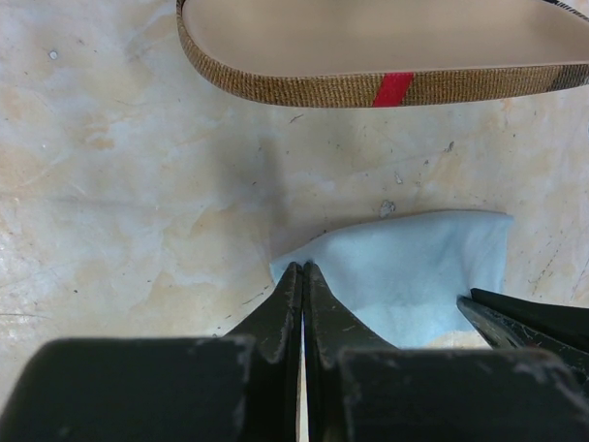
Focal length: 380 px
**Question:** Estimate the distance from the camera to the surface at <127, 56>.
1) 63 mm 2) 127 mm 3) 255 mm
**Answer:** 2

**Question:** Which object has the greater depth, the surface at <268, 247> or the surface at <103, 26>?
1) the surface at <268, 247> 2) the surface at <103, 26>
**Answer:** 1

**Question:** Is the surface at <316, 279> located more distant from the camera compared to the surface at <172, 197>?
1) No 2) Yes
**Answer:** 1

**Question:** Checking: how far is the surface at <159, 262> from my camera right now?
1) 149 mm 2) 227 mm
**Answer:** 1

